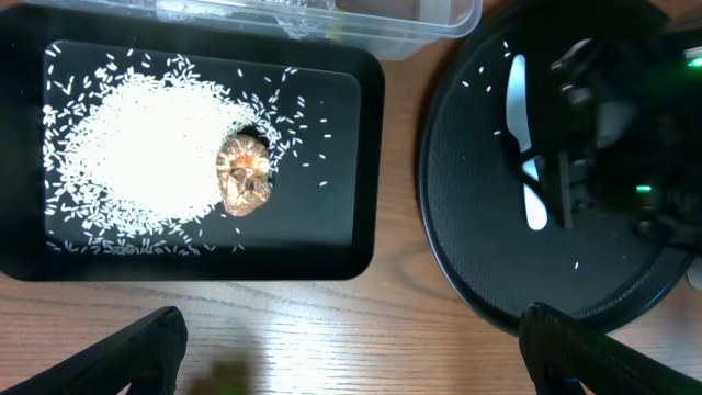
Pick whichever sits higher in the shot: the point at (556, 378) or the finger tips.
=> The finger tips.
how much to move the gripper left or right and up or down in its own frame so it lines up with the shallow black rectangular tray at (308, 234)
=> Left 1.6 inches / down 3.9 inches.
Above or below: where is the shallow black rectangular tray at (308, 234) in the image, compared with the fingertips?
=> Above.
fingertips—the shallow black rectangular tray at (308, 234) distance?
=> Approximately 9.1 inches.
